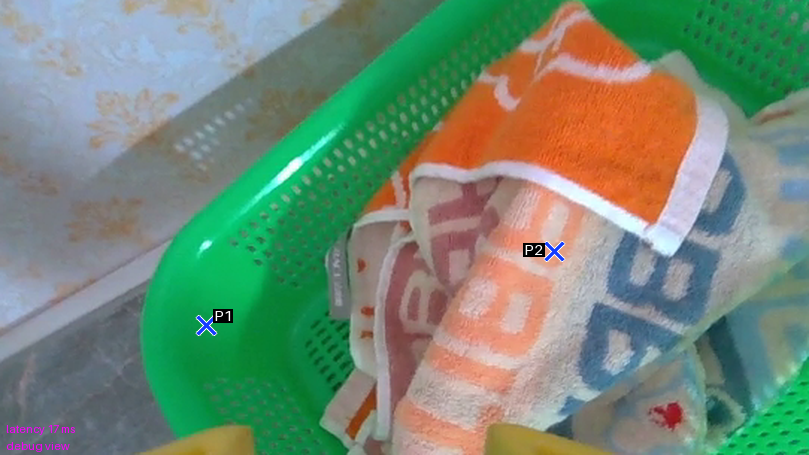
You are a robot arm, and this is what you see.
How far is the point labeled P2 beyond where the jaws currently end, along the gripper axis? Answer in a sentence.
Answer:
In the gripper's forward direction, the gap from the tips to the point labeled P2 measures 13.3 cm.
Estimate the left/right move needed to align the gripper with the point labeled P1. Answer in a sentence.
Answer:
Compared with the fingertips, the point labeled P1 sits off to the side by 8.4 cm to the left.
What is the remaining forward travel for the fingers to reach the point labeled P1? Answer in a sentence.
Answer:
Only counting the approach direction, the point labeled P1 is forward of the fingertip plane by 18.3 cm.
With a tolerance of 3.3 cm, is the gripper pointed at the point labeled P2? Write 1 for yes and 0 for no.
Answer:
0
